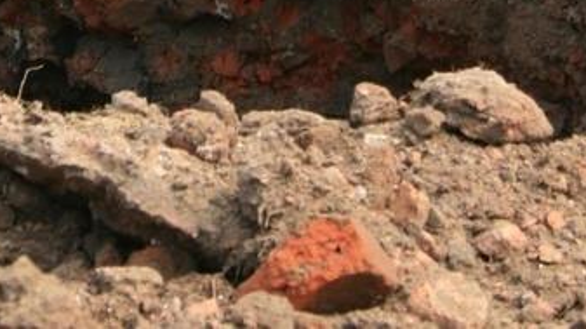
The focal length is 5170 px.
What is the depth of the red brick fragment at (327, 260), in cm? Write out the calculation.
Edges: (240, 286), (397, 285)
Actual size ≈ 22.5 cm
Size in the image = sqrt((397 - 240)^2 + (286 - 285)^2) = 157 px
Depth = focal length * actual size / size in the image = 5170 * 22.5 / 157 = 740.9 cm
